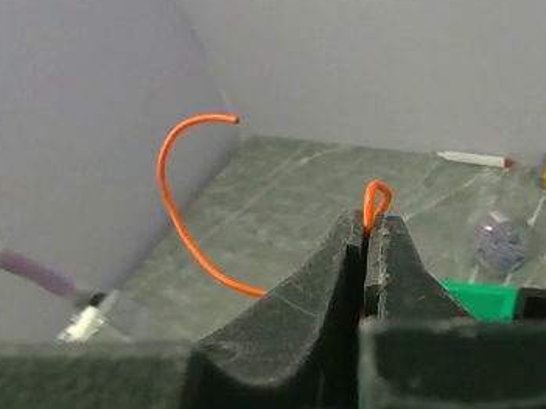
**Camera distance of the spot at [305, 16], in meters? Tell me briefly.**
Measured from the camera, the spot at [305, 16] is 0.859 meters away.

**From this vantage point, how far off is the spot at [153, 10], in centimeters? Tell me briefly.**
The spot at [153, 10] sits 97.1 centimeters from the camera.

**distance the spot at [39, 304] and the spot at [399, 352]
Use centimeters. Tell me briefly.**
Taking depth into account, the spot at [39, 304] and the spot at [399, 352] are 92.5 centimeters apart.

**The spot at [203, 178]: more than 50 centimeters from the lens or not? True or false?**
True

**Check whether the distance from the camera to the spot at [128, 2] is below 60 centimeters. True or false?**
False

